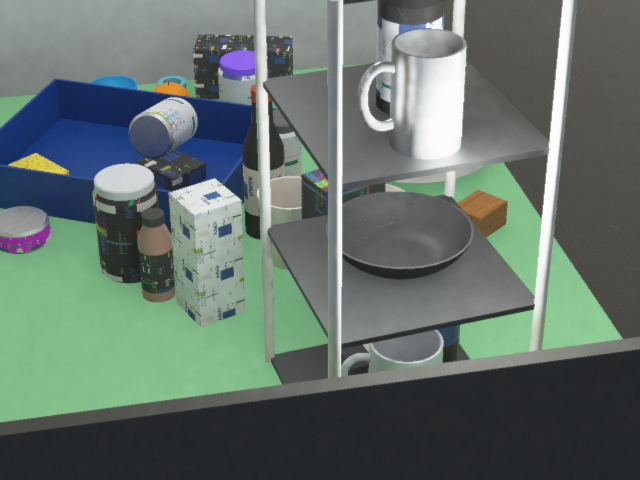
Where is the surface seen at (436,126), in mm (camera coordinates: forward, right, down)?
(1355, 116, -113)

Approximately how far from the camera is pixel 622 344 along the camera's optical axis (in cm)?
139.5

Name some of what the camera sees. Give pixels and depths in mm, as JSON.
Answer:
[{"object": "box", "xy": [208, 251], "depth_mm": 1751}, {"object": "can", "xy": [23, 229], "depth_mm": 1951}]

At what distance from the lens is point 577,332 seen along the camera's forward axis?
179.2 centimetres

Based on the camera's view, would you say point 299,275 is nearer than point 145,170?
Yes

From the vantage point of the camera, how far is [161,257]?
1818mm

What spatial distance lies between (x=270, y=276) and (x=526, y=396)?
40.7 centimetres

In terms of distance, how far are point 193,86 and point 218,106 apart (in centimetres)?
23.3

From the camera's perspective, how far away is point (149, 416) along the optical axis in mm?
1302

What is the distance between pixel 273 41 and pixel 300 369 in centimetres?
82.6

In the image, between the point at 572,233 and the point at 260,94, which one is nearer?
the point at 260,94

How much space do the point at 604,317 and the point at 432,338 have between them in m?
0.315

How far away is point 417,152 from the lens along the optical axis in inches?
53.97

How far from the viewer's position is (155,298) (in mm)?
1851

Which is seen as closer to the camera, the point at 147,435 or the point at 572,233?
the point at 147,435

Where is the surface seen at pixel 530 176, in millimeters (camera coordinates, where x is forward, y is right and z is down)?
(3533, 547, -165)

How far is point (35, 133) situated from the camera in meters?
2.241

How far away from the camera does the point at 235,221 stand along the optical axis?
5.754 feet
